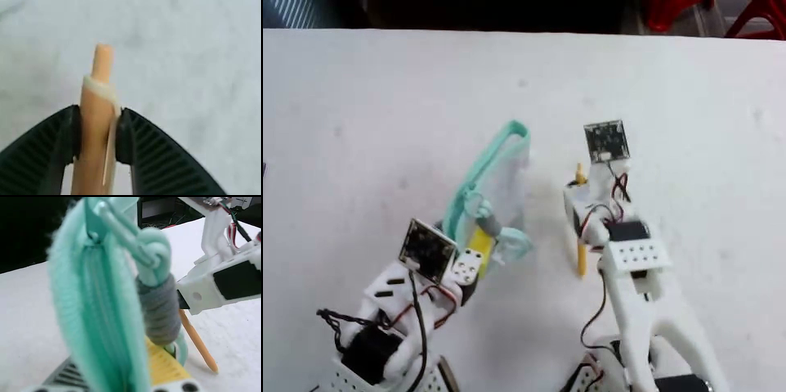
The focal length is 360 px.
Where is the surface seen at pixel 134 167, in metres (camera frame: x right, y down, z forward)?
(0.001, 0.019, 0.103)

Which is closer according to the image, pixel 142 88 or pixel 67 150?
pixel 67 150

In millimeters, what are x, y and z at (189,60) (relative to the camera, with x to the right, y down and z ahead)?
(34, -21, 210)

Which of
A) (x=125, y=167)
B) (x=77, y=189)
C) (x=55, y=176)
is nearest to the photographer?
(x=55, y=176)

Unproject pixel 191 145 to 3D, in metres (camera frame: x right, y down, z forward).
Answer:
(0.033, 0.025, 0.199)

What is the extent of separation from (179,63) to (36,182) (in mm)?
132

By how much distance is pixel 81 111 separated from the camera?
0.135 metres

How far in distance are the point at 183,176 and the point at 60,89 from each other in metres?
0.119

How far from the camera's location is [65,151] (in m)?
0.119

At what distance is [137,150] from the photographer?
0.110 m

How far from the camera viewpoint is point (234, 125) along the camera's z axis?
0.667ft

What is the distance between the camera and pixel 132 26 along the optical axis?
0.213m

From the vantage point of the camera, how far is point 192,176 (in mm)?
98

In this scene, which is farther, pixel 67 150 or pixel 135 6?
pixel 135 6

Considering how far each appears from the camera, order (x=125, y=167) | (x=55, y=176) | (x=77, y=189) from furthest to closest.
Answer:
(x=125, y=167), (x=77, y=189), (x=55, y=176)

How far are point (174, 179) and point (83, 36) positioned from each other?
0.132 m

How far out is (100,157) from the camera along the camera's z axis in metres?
0.138

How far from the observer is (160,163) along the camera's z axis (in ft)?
0.340

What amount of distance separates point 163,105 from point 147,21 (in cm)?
5.1

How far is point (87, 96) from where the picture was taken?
0.434 ft

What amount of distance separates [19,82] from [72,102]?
0.032 meters

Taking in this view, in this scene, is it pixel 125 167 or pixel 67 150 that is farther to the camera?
pixel 125 167

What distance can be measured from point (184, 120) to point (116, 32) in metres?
0.064
